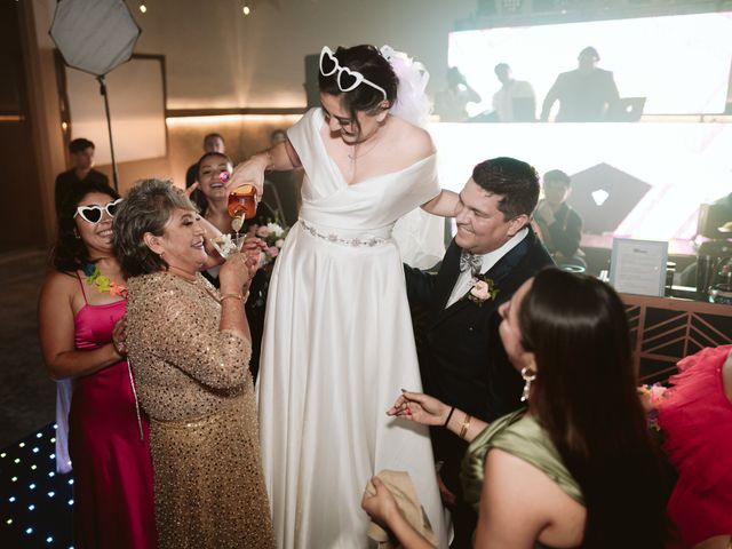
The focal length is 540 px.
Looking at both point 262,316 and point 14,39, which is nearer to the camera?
point 262,316

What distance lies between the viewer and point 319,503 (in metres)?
2.03

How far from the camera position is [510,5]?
6.68 meters

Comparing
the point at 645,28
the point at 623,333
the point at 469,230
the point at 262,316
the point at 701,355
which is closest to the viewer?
the point at 623,333

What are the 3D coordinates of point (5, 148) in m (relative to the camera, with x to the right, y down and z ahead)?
(-5.09, -1.78, 7.68)

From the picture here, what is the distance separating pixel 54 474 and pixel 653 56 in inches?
268

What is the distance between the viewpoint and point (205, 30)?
8750 mm

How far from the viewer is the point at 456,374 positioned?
213 centimetres

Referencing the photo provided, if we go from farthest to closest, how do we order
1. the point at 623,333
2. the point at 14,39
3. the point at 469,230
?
the point at 14,39
the point at 469,230
the point at 623,333

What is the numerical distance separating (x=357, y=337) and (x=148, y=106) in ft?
24.2

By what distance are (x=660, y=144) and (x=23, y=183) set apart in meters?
8.39

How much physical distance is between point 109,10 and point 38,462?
4178mm

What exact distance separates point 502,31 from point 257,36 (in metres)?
4.47

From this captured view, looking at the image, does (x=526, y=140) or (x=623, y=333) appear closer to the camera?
(x=623, y=333)

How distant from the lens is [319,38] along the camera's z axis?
8.71 metres

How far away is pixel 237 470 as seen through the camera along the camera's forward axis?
184 centimetres

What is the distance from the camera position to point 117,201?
2209 mm

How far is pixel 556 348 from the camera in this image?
3.50 feet

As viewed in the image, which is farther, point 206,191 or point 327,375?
point 206,191

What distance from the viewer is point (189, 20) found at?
841 centimetres

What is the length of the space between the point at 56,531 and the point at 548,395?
2671mm

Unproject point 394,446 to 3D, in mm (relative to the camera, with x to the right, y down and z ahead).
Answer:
(105, 644, 2037)

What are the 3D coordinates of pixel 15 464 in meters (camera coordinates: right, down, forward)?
(-2.08, 1.13, 3.23)
